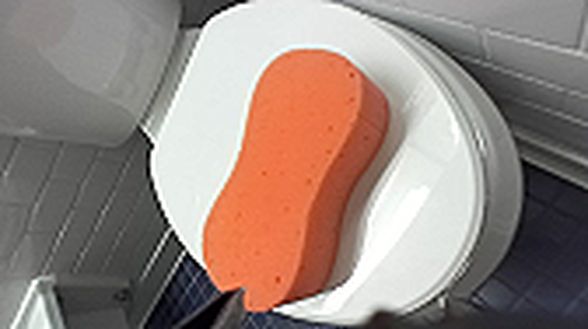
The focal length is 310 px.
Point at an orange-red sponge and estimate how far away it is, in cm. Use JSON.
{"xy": [295, 176], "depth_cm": 24.5}
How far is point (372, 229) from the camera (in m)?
0.26
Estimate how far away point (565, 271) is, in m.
0.52
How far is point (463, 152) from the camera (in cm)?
23.2
